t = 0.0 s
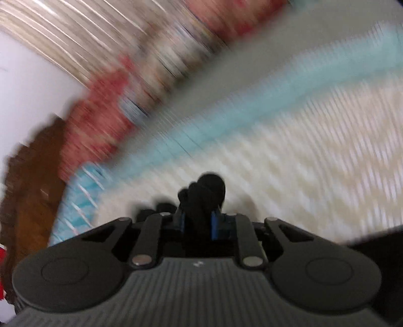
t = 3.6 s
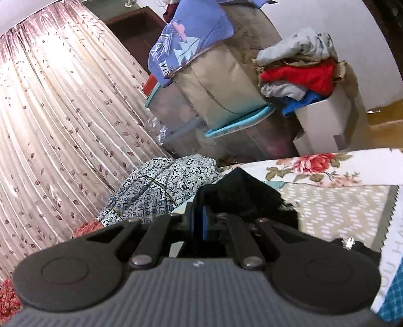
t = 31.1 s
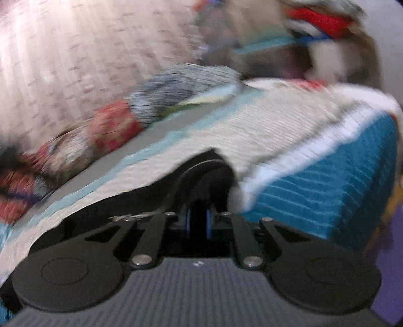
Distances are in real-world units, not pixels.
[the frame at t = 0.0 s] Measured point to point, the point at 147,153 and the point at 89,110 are 26.3 in apart.
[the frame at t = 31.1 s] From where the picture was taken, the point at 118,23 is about 40.9 in away.
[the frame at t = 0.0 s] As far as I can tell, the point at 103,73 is 36.2 in from the camera.
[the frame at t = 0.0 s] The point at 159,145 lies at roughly 18.2 in from the camera.
